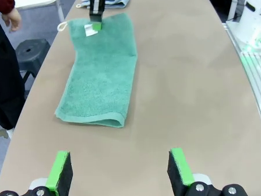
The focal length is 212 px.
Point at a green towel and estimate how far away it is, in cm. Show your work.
Pixel: (103, 73)
Edges: (73, 64), (134, 73)
Apparent size = √((134 - 73)² + (73 - 64)²) = 62 px
Actual size ≈ 17.2 cm
Depth = focal length · actual size / apparent size = 212 · 17.2 / 62 = 58.8 cm
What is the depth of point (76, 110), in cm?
48.6
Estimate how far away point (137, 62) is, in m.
0.58
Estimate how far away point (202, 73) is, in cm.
53.6
